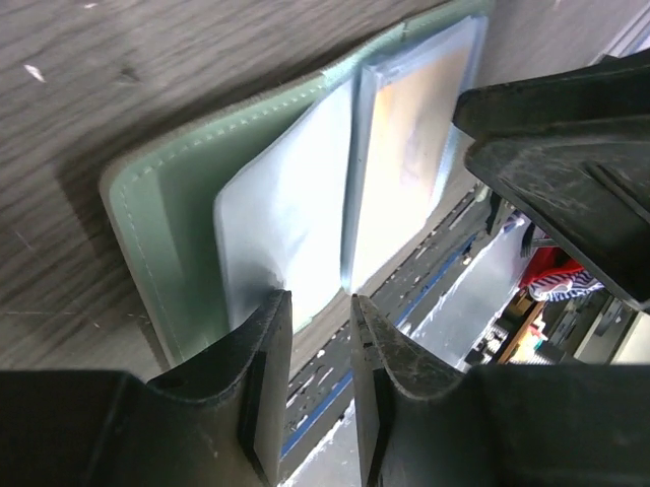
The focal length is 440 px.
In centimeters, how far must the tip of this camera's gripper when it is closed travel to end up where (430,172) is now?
7.6

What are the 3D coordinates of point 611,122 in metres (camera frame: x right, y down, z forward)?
(0.086, -0.036, 0.130)

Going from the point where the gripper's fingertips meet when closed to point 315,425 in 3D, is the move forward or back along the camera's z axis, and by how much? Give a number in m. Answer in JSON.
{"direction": "forward", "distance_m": 0.121}

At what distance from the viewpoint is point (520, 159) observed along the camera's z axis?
0.454 feet

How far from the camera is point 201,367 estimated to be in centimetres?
8.1

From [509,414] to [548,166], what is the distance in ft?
0.417

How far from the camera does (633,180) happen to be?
0.448ft

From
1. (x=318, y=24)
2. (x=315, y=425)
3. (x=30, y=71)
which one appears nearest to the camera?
(x=30, y=71)

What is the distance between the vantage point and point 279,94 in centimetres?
10.2

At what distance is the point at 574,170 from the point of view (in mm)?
138

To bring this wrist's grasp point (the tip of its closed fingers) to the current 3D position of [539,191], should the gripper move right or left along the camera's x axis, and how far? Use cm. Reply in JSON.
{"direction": "right", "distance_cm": 7.3}

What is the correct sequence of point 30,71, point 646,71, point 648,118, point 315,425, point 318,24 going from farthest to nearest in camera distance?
point 315,425 → point 646,71 → point 648,118 → point 318,24 → point 30,71

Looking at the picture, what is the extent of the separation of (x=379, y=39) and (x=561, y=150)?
0.214ft

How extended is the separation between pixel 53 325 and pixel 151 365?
38mm

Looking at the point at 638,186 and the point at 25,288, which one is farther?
the point at 638,186

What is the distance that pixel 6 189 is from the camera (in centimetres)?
7.3

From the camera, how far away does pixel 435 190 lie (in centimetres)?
20.1

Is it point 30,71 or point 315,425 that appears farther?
point 315,425

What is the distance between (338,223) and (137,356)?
0.077 m

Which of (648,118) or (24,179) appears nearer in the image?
(24,179)

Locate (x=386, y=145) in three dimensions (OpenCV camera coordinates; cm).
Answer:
(2.0, -3.1, 14.1)

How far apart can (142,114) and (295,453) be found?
0.785 feet

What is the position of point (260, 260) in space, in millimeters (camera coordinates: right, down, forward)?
(-18, 5, 126)

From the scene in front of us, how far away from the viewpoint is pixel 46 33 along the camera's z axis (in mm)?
66

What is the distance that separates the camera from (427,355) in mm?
88

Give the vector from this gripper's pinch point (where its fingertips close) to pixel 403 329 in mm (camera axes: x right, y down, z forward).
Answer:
(58, 42, 164)

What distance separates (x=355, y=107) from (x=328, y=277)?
69 mm
